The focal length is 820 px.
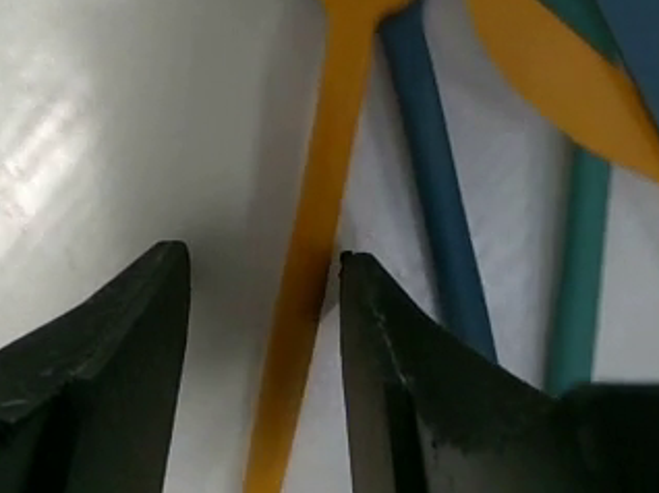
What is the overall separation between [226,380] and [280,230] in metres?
0.032

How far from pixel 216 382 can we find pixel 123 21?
0.233ft

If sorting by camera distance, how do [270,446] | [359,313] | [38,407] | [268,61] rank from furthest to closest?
[270,446], [268,61], [359,313], [38,407]

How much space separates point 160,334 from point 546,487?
0.093 meters

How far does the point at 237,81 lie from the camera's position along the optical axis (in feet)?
0.461

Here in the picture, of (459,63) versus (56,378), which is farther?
(459,63)

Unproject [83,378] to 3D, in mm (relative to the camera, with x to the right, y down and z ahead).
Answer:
(-26, 14, 85)

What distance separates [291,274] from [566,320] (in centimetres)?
5.4

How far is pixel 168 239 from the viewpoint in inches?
5.88

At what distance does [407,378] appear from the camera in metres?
0.087

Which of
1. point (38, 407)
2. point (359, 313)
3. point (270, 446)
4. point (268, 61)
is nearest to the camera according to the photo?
point (38, 407)

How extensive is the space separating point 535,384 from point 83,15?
112 mm

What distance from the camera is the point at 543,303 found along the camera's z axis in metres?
0.162

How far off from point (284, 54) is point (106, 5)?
0.103 feet

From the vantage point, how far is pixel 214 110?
0.142 meters

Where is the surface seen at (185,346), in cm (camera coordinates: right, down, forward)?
(-2.6, 1.8, 14.6)

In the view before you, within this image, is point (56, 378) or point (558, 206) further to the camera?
point (558, 206)

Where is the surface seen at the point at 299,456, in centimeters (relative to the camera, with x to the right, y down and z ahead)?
(-0.6, 4.2, 16.9)

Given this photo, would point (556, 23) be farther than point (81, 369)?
Yes

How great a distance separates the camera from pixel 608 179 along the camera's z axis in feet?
0.487

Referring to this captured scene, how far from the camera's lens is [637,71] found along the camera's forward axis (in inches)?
5.37

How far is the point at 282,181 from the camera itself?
0.485ft

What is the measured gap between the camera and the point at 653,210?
15.8 centimetres
